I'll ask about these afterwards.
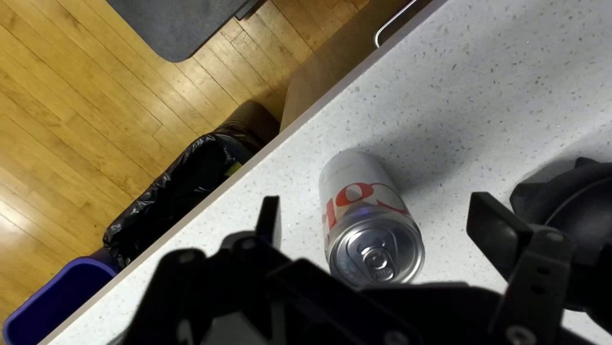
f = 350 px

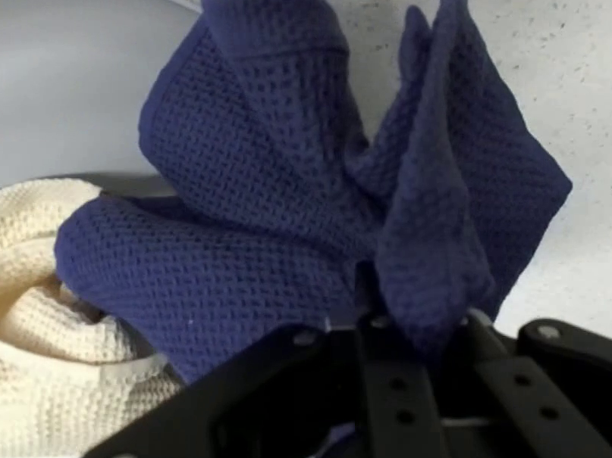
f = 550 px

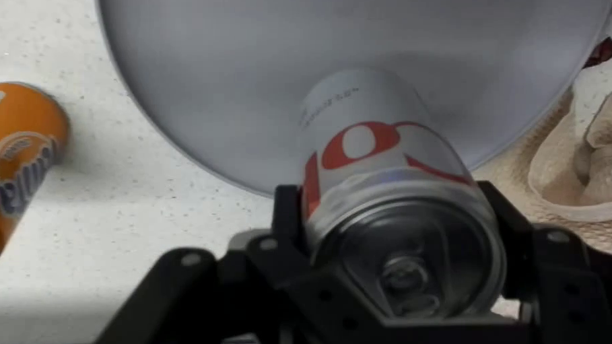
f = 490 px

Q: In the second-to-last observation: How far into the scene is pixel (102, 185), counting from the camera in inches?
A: 11.6 in.
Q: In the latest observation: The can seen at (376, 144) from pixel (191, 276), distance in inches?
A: 2.8 in.
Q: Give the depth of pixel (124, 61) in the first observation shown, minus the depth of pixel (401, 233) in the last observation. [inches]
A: 36.9 in.
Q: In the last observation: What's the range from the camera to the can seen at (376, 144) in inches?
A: 6.0 in.
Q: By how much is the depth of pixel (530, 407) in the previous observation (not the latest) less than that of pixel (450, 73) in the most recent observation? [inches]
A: 8.0 in.
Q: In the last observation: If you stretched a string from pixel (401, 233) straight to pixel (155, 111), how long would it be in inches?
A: 7.7 in.
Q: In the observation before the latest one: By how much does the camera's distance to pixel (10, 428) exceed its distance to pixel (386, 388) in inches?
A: 6.3 in.
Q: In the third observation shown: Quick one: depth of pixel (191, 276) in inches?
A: 4.3 in.
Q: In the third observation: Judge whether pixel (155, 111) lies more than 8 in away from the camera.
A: Yep.
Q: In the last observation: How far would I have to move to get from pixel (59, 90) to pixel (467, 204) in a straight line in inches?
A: 10.0 in.
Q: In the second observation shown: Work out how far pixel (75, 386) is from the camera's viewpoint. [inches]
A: 9.3 in.
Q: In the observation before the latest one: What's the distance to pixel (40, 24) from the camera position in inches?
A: 9.5 in.
